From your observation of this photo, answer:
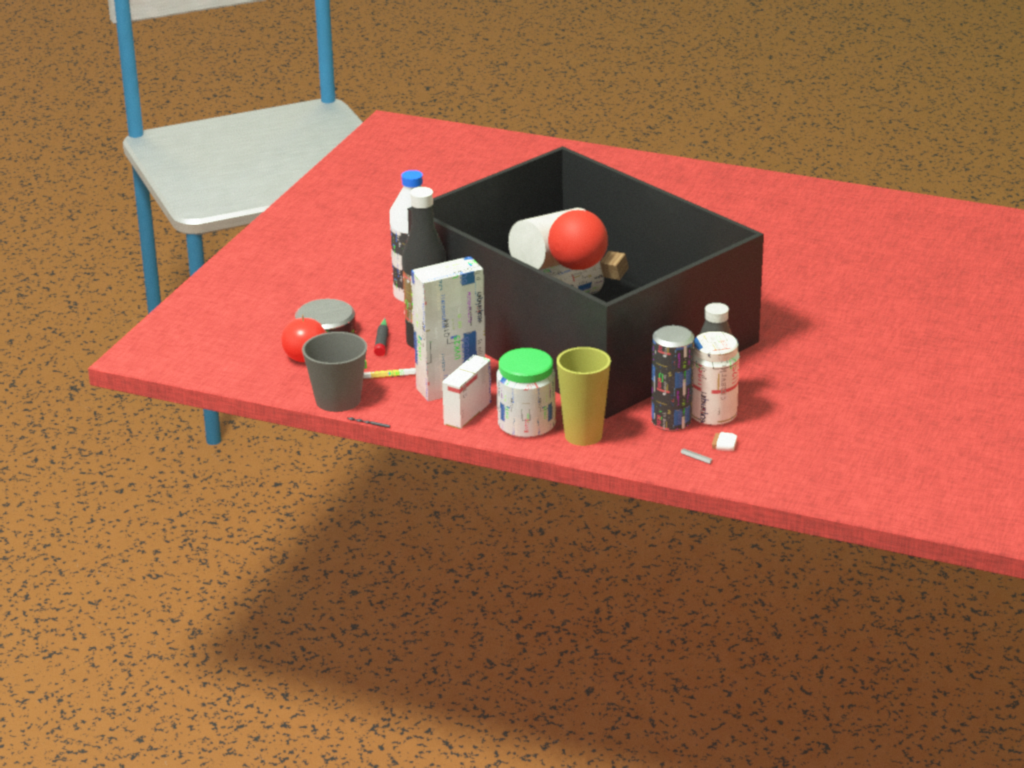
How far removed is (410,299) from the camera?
3151 millimetres

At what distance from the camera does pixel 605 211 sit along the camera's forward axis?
332.9 cm

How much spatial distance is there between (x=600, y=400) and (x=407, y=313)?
373 millimetres

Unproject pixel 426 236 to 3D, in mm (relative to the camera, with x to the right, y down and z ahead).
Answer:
(-117, -201, 3107)

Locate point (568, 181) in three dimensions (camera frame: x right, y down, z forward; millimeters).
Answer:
(84, -300, 3368)

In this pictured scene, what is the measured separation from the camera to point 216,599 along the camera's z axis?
376.2 cm

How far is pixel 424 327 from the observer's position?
3007 millimetres

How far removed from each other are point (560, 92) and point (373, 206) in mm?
2050

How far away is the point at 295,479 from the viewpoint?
407.4cm

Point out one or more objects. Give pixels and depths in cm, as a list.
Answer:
- box (446, 321): 301.5 cm
- marker (381, 339): 318.0 cm

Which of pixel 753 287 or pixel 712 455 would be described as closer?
pixel 712 455

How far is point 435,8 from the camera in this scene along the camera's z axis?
6054mm

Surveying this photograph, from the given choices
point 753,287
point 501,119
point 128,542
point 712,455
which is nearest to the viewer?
point 712,455

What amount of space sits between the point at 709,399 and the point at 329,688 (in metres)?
0.916

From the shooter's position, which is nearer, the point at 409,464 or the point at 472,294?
the point at 472,294

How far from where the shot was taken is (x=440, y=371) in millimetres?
3049

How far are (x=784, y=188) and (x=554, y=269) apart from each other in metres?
0.557

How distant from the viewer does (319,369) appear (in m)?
3.002
